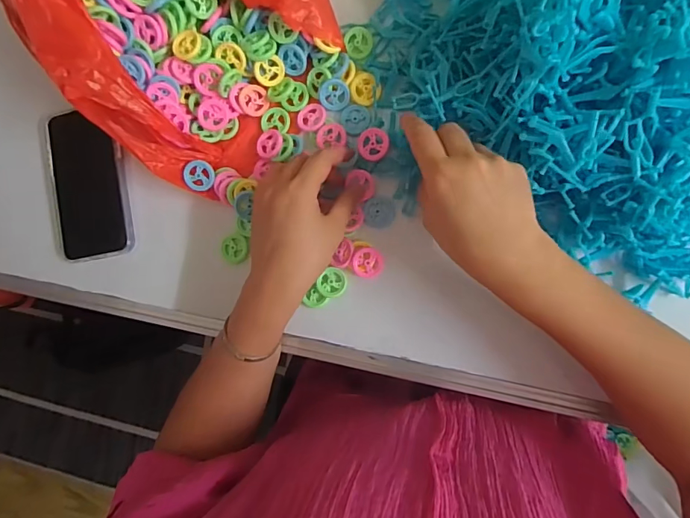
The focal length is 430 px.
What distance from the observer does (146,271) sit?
450 millimetres

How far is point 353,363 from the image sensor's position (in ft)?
1.369

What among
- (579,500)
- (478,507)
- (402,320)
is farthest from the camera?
(402,320)

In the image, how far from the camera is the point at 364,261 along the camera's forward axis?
1.334ft

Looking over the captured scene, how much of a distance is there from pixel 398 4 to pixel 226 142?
21.2cm

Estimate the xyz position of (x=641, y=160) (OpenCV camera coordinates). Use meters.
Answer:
(0.213, -0.070, 0.309)

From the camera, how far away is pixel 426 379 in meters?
0.406

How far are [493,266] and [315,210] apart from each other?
14.7 centimetres

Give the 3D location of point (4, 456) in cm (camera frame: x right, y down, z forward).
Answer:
(-90.5, 52.4, 114.5)

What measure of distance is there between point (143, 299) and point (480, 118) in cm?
37.6

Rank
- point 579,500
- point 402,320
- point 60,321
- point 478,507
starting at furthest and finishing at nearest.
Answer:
point 60,321 → point 402,320 → point 579,500 → point 478,507

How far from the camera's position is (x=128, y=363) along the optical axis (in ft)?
3.452

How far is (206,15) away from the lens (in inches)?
16.20

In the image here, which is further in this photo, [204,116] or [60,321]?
[60,321]

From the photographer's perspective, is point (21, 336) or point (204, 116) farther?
point (21, 336)

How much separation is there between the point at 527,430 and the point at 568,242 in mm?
168

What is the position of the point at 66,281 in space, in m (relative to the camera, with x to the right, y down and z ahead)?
(-0.300, 0.024, 0.466)

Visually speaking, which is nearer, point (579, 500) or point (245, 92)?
point (579, 500)

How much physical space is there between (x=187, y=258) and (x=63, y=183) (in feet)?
0.524

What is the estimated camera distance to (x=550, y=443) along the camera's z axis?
375mm

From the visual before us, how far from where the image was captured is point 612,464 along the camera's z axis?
40.5cm

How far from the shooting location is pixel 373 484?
0.295 metres

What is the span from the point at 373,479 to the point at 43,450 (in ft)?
3.894
